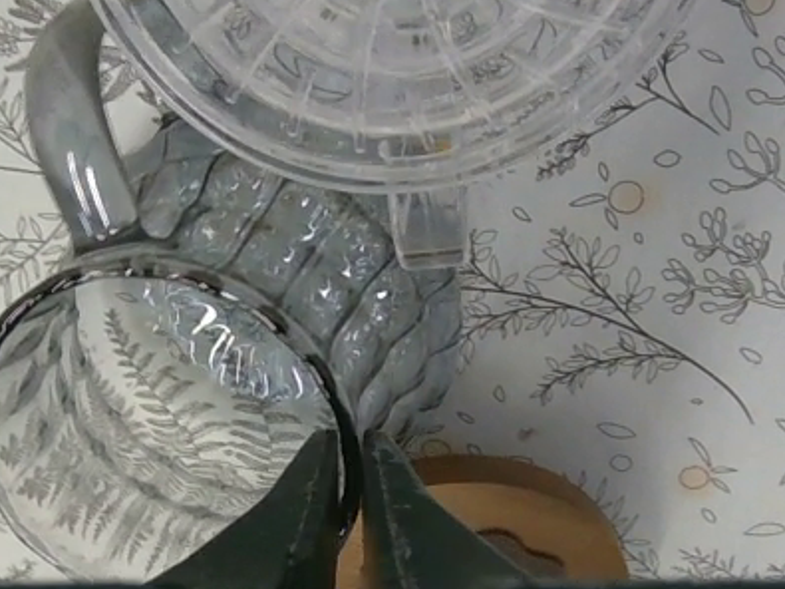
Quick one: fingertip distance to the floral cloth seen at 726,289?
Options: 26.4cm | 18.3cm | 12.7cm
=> 12.7cm
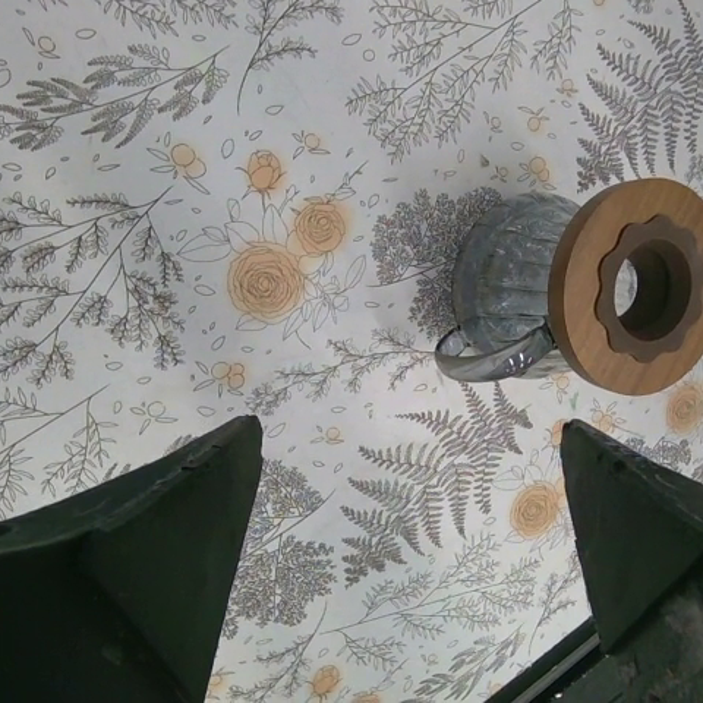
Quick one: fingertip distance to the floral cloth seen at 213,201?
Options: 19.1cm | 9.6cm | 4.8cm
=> 19.1cm
